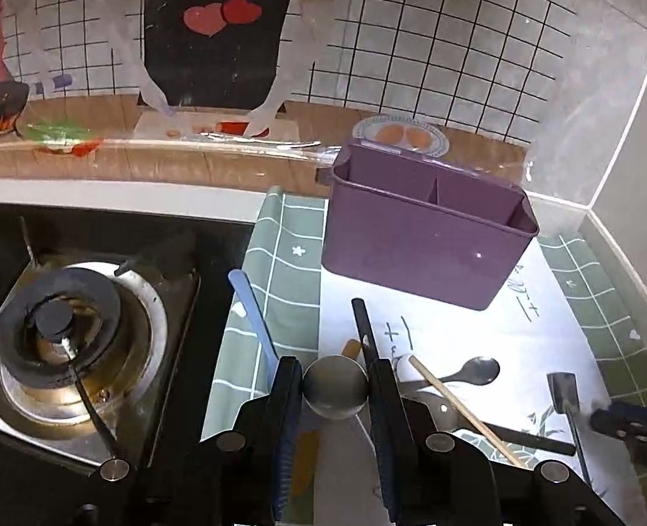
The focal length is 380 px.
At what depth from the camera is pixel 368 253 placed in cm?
34.7

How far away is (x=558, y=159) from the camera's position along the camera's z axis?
427 mm

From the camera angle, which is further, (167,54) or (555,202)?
(555,202)

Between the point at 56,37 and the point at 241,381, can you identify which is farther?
the point at 56,37

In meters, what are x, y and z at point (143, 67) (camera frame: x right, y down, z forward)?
(-0.209, -0.226, 0.367)

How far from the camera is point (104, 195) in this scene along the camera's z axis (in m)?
0.421

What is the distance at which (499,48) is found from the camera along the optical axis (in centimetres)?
34.3

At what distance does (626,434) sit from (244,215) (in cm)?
42.6

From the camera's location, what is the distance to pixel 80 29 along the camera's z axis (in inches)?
12.80

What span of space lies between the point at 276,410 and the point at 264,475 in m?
0.021

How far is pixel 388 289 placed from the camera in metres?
0.367

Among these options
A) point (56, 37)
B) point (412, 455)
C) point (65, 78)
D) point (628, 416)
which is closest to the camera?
point (412, 455)

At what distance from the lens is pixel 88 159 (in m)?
0.428

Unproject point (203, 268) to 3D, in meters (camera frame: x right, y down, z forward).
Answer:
(-0.112, 0.005, 0.347)

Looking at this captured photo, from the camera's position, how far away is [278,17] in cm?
33.6

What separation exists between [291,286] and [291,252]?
49mm

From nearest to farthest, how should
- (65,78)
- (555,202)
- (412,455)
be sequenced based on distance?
(412,455) < (65,78) < (555,202)

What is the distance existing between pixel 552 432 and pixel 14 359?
1.432ft

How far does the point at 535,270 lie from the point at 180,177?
45.8 cm

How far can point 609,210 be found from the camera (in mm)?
425

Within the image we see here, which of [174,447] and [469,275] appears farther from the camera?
[469,275]

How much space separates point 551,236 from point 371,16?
1.253 feet

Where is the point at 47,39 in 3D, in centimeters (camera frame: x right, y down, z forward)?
(-34.8, -28.0, 32.5)
